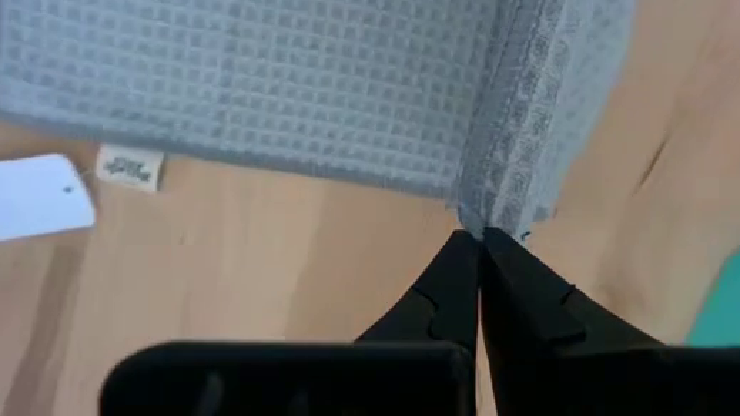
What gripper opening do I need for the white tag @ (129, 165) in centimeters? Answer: roughly 1.5 cm
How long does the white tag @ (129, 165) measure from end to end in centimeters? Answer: I make the white tag @ (129, 165) about 2.5 cm.
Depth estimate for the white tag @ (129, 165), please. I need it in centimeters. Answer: Around 19.3 cm.
